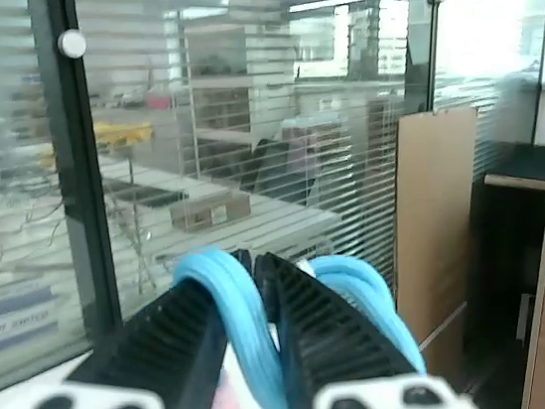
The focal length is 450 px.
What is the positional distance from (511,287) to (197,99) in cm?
140.3

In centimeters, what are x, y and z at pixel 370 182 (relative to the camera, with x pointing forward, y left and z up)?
(111.8, -24.7, 5.6)

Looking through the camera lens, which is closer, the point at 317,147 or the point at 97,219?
the point at 97,219

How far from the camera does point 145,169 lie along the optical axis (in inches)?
28.65

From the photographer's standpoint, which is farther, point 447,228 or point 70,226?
point 447,228

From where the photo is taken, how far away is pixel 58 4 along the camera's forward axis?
23.65 inches

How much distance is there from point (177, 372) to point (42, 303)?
0.670 metres

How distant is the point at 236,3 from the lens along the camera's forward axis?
79.2 cm

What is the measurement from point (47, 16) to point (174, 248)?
400mm

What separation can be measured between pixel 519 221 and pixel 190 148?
1.272 meters

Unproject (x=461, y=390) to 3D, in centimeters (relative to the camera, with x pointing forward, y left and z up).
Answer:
(157.2, -65.7, -64.8)

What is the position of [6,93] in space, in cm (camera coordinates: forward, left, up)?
(58.8, 34.8, 14.5)

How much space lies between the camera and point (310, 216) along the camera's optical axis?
1003 millimetres

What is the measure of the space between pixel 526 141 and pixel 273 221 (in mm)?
1283

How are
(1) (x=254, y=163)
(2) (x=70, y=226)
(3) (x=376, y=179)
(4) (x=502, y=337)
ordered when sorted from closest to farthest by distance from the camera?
(2) (x=70, y=226) → (1) (x=254, y=163) → (3) (x=376, y=179) → (4) (x=502, y=337)

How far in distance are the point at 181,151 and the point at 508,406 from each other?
143.2 centimetres

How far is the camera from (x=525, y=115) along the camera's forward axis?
5.512 ft

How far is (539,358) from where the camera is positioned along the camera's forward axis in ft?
3.652

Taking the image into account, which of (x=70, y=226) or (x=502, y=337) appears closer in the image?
(x=70, y=226)

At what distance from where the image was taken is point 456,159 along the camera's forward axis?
4.304ft

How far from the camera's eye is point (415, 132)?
114.1 centimetres

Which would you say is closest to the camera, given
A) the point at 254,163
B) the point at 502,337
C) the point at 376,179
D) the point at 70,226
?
the point at 70,226

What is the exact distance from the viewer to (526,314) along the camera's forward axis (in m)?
1.602
